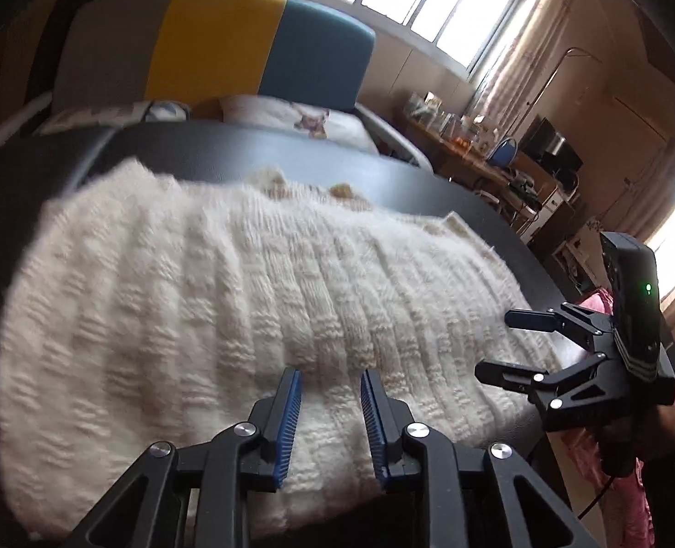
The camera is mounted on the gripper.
Input: Which is the far one, the cluttered side table at (x=479, y=141) or the black round table at (x=254, y=146)? Tell me briefly.
Output: The farther one is the cluttered side table.
Input: Which is the far one, the cream knitted sweater at (x=226, y=301) or the point at (x=409, y=167)? Tell me briefly.
Output: The farther one is the point at (x=409, y=167).
Input: Which is the far one, the point at (x=478, y=106) or the point at (x=331, y=274)? Tell me briefly.
Output: The farther one is the point at (x=478, y=106).
Input: Which is the far one, the point at (x=440, y=362) or the point at (x=155, y=291)? Tell me briefly.
Output: The farther one is the point at (x=440, y=362).
Input: Which is the far one, the point at (x=499, y=194) or the point at (x=235, y=407)? Tell me briefly.
Output: The farther one is the point at (x=499, y=194).
Input: Kindly provide the distance between the black round table at (x=254, y=146) and the cream knitted sweater at (x=226, y=301). Tell me briefly.
Output: It comes to 31.3 cm.
Input: Report the point-to-point distance between the cluttered side table at (x=479, y=141) and the point at (x=155, y=291). Tell me briefly.
Output: They're about 168.2 cm apart.
